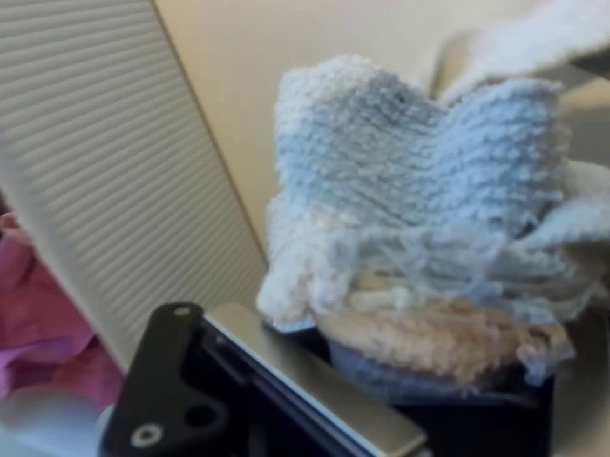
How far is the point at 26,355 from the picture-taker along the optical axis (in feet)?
1.215

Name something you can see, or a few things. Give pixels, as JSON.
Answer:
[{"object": "towel", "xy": [417, 153]}]

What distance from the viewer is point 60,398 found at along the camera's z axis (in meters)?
0.439

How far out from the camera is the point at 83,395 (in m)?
0.426

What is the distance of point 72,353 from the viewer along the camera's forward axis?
36.7cm
